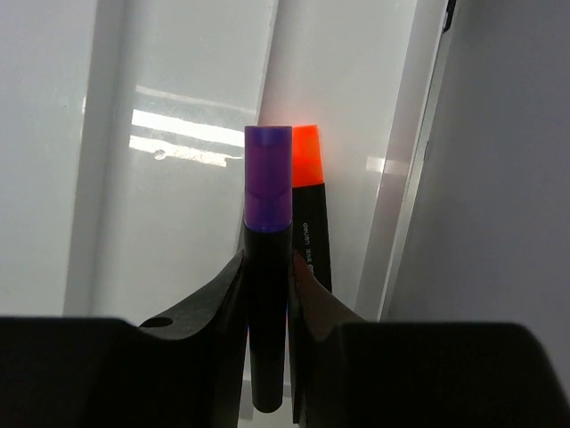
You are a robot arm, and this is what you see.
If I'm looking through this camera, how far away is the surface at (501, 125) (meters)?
That's 0.173 meters.
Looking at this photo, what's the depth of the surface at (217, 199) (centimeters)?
20.2 centimeters from the camera.
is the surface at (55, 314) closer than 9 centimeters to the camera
no
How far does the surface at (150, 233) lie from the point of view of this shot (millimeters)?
About 202 millimeters.
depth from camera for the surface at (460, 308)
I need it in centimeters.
About 18.0 centimeters.
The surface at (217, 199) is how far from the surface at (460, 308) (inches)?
roughly 5.7 inches
